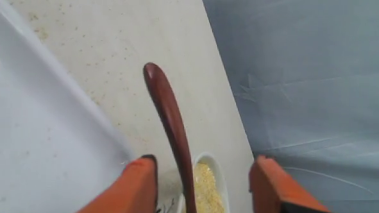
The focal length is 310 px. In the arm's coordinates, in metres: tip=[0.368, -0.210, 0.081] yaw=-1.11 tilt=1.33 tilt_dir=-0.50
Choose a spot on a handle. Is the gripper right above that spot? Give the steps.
Handle: at (168, 108)
Going straight down, the gripper lands at: (19, 176)
Error right in the image ≈ 0.026 m
Error up in the image ≈ 0.033 m
Image right, in the arm's axes = (cos(yaw), sin(yaw)) = (cos(-1.11), sin(-1.11)) = (0.445, -0.896)
Image up, in the arm's axes = (-sin(yaw), cos(yaw)) = (0.896, 0.445)
Move = error right × image right + error up × image up = 0.026 × (0.445, -0.896) + 0.033 × (0.896, 0.445) = (0.041, -0.009) m
Target = tip + move = (0.368, -0.210) + (0.041, -0.009) = (0.409, -0.219) m
Length of the move = √(0.041² + (-0.009)²) = 0.042 m
Lined up (within 0.02 m)? 0.042 ≥ 0.02, so no
